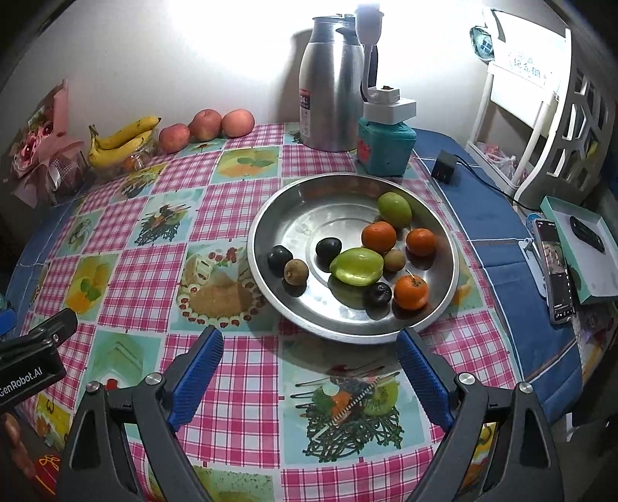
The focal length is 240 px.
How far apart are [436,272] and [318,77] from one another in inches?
13.67

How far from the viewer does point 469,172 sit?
388mm

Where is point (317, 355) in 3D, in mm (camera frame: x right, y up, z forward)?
(9, -80, 199)

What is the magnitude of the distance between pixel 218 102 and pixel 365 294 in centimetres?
52.9

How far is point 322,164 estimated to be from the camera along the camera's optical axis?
373mm

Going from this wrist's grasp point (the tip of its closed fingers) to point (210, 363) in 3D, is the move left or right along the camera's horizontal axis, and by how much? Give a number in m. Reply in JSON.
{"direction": "left", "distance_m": 0.044}

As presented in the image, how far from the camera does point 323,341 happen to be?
0.682 ft

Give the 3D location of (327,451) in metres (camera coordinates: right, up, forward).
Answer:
(0.015, -0.141, 0.139)

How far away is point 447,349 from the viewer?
193 mm

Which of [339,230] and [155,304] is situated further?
[339,230]

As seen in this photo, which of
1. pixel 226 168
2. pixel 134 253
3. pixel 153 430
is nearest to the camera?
pixel 153 430

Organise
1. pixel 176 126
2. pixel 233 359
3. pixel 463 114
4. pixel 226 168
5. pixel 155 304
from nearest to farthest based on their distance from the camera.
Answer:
pixel 233 359 < pixel 155 304 < pixel 226 168 < pixel 176 126 < pixel 463 114

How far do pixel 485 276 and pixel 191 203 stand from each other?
1.424ft

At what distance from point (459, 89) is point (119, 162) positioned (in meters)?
0.86

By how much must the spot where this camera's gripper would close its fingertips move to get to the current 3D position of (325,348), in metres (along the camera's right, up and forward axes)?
(0.015, -0.038, 0.075)

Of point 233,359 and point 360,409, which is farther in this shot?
point 233,359

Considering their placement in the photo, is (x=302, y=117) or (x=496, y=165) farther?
(x=496, y=165)

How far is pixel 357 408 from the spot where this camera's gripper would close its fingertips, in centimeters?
9.4

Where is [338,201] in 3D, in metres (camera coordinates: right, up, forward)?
(0.041, 0.088, 0.314)

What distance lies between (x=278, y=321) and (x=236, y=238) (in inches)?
4.80

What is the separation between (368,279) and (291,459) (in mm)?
174

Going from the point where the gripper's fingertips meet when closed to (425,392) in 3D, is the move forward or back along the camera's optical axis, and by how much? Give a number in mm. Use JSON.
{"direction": "back", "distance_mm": 57}

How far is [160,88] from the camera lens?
36.5 centimetres

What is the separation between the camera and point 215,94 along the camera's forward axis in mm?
414

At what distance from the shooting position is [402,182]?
13.89 inches

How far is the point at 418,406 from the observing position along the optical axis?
158 mm

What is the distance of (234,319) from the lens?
0.22 metres
